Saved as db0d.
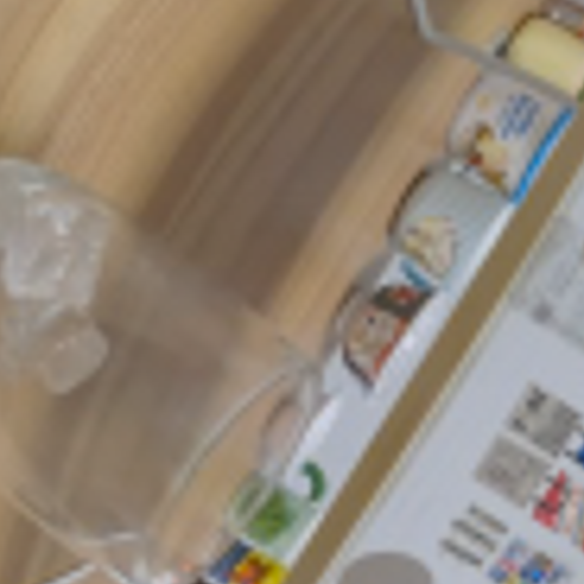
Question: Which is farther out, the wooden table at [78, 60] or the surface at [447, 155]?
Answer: The surface at [447, 155]

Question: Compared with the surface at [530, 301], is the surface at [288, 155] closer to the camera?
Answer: No

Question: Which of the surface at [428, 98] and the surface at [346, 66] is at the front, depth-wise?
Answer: The surface at [346, 66]

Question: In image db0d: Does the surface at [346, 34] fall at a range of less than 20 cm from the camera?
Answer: No

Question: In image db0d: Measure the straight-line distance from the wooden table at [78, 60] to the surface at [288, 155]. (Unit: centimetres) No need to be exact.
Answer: 18 cm

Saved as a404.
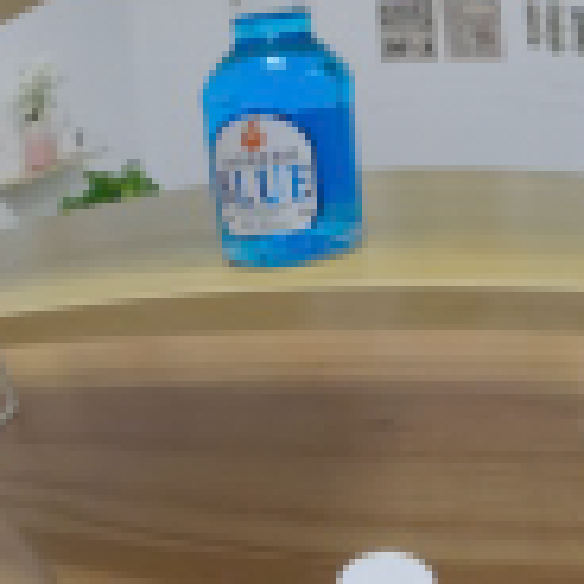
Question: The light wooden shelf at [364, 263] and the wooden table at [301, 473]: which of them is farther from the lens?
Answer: The wooden table

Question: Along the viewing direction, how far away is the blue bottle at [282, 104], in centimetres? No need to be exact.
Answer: 13 cm

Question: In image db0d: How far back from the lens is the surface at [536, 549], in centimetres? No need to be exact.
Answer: 172 cm

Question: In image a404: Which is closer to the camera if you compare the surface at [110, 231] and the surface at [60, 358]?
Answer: The surface at [110, 231]

